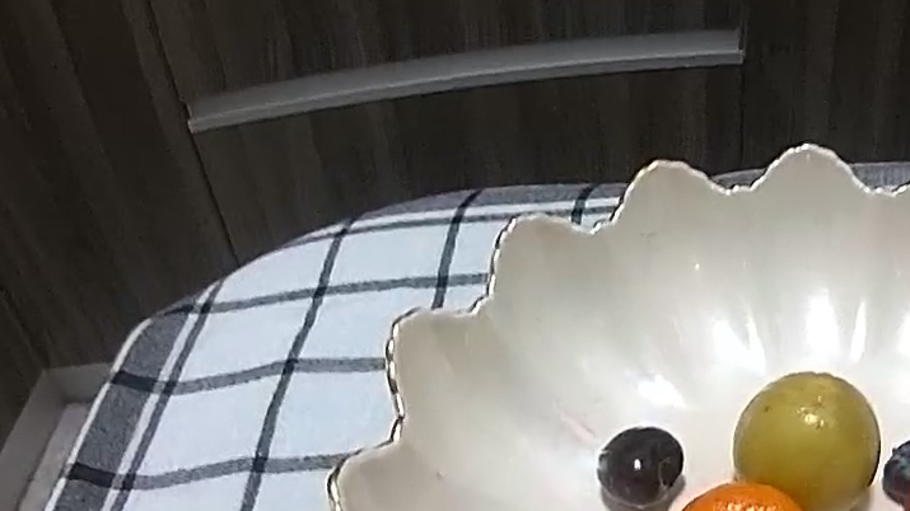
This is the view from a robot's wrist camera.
Prompt: If a card slides sideways across the lens and the yellow-green round fruit seen at x=806, y=442 is still visible after the dark grape seen at x=643, y=468 is hidden, which side did the card come from, left or right?
A. left
B. right
Response: A. left

Prompt: If my eyes are on the dark grape seen at x=643, y=468 and I'm where the camera is, should I glance left or right to spot the yellow-green round fruit seen at x=806, y=442?
A. right
B. left
Response: A. right

